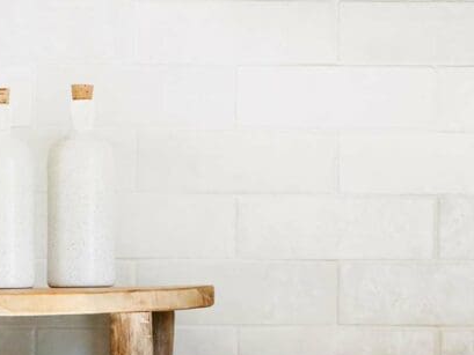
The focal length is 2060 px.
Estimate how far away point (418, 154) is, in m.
1.890
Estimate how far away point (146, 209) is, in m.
1.892
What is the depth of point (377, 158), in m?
1.890
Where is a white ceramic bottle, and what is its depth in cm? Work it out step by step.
Pixel: (81, 200)
Edges: (79, 283), (84, 84)
Size in the image = √((84 − 79)² + (283 − 84)²) = 199 px
True size ≈ 17.2 cm
Depth = focal length × true size ÷ size in the image = 2060 × 17.2 ÷ 199 = 178.1 cm
